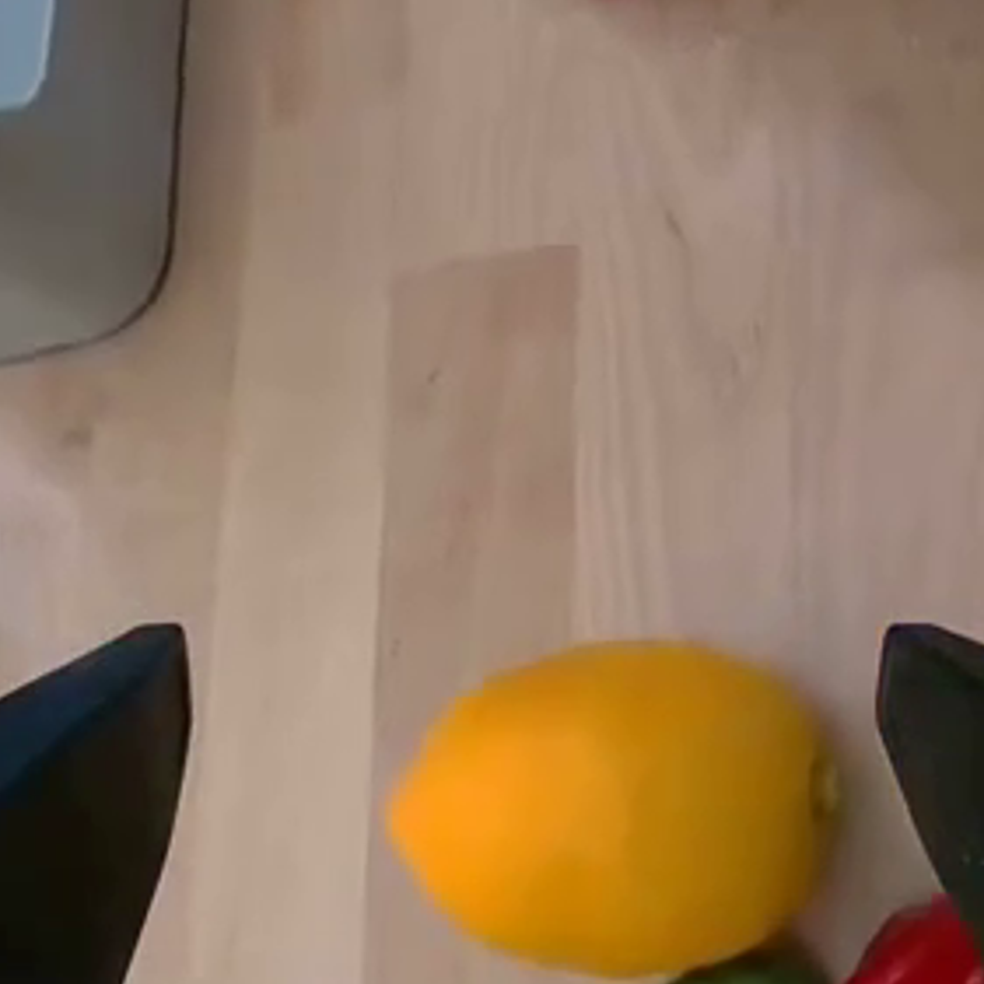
1. Compute the depth of the yellow lemon-sized fruit in camera coordinates. Measure in millimeters.
175
2. Can I get the width of the yellow lemon-sized fruit, in millimeters?
74
